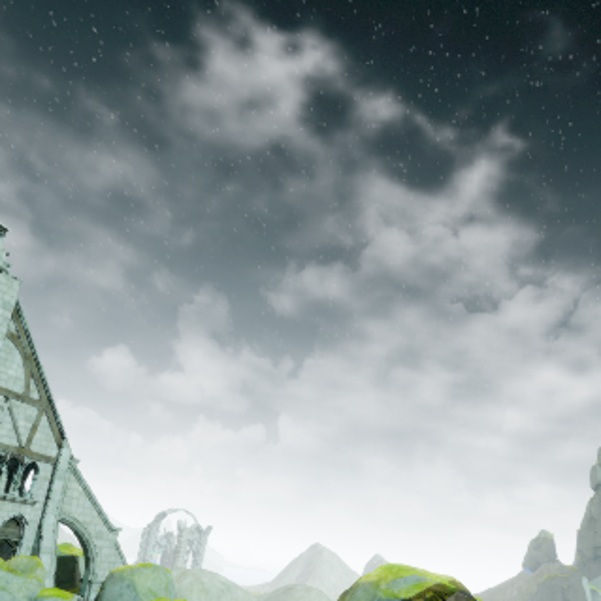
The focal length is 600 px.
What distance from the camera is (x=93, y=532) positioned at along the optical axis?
31252 mm

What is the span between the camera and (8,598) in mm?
20506

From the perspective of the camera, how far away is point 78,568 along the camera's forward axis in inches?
1316

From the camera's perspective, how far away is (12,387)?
1107 inches

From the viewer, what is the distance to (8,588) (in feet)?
67.9

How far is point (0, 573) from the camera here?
20912 millimetres

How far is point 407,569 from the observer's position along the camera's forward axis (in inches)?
1000
